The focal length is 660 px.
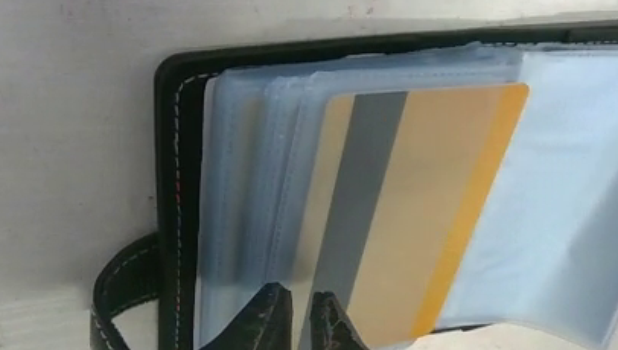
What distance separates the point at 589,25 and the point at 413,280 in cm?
8.1

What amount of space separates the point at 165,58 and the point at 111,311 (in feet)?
0.200

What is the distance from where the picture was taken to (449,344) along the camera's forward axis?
0.237 meters

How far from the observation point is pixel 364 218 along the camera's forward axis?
155mm

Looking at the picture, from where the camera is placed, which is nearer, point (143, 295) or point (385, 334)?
point (143, 295)

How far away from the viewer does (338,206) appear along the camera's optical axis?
0.148 meters

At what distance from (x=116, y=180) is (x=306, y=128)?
41 mm

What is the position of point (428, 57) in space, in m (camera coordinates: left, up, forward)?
(-0.026, 0.026, 0.147)

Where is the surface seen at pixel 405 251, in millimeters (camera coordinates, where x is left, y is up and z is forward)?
(-25, -20, 168)

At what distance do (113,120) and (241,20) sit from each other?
3.1 cm

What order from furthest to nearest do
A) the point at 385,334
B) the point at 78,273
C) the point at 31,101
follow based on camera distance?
the point at 385,334
the point at 78,273
the point at 31,101

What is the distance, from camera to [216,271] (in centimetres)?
14.9

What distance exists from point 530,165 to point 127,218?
106 millimetres

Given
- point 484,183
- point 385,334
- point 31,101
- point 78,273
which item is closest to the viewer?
point 31,101

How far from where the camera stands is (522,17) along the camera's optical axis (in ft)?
0.527

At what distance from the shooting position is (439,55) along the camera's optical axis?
5.87 inches

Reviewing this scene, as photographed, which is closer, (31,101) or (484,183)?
(31,101)

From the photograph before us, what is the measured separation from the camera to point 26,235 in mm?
134

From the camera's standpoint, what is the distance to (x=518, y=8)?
6.26 inches

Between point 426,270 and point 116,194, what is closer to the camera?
point 116,194

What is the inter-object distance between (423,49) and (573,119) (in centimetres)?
5.1

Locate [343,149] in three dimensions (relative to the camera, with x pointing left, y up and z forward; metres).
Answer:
(-0.007, 0.005, 0.140)

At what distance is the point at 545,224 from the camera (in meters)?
0.194
